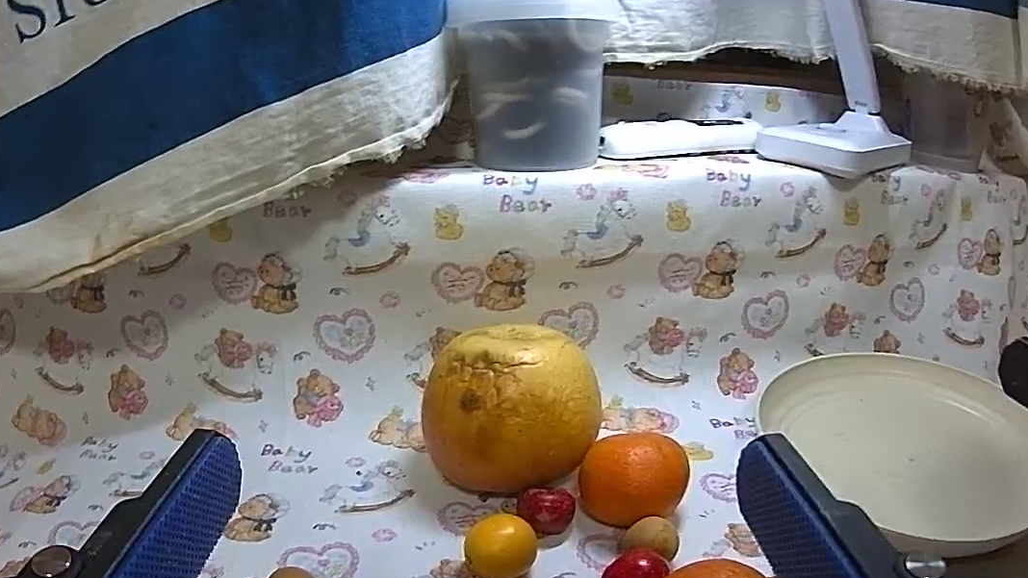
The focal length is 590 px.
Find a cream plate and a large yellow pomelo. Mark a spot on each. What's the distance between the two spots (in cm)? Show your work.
Cream plate: at (949, 465), depth ~ 23.9 cm
Large yellow pomelo: at (511, 396), depth ~ 24.9 cm
Gap across the image ~ 25.3 cm
Depth gap = 24.9 - 23.9 = 1.0 cm
Distance = sqrt(gap across the image**2 + depth gap**2) = sqrt(25.3**2 + 1.0**2) = 25.3 cm
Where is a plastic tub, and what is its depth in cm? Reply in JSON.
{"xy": [532, 40], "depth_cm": 31.0}
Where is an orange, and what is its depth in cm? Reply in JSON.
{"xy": [629, 474], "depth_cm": 23.4}
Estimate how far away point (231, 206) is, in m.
0.274
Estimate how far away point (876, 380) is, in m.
0.328
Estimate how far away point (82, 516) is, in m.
0.239
